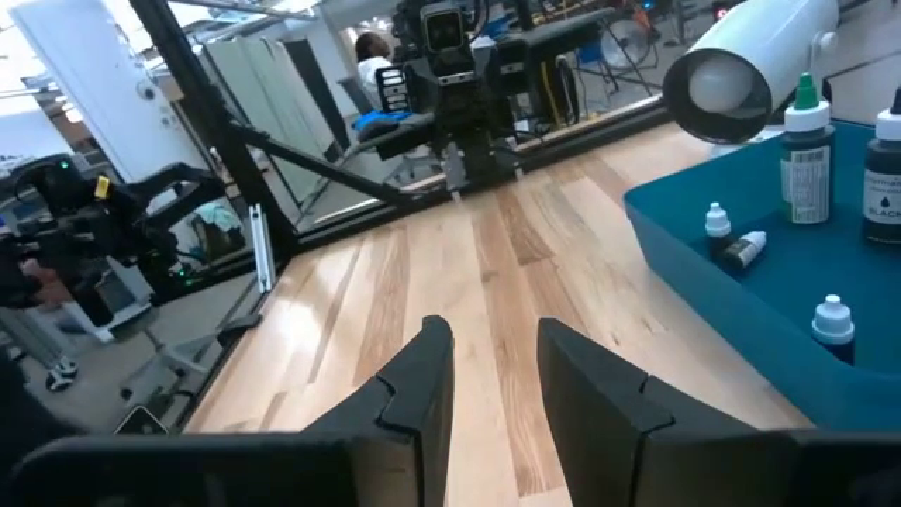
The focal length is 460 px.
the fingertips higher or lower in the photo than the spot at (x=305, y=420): higher
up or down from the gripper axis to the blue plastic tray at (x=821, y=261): down
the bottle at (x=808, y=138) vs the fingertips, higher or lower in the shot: higher
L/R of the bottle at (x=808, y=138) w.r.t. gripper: right
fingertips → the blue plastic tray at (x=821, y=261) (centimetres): 36
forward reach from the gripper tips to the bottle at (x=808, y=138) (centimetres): 27
